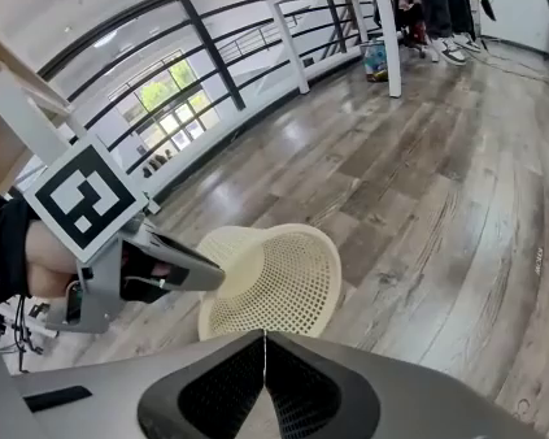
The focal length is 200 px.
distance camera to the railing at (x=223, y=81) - 112.2 cm
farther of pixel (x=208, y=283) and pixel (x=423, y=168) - Pixel (x=423, y=168)
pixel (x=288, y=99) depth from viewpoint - 135.9 cm
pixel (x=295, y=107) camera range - 125.0 cm
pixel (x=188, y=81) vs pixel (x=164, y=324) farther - Pixel (x=188, y=81)
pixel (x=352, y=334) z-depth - 36.2 cm
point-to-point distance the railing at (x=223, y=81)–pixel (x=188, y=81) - 23.0 cm
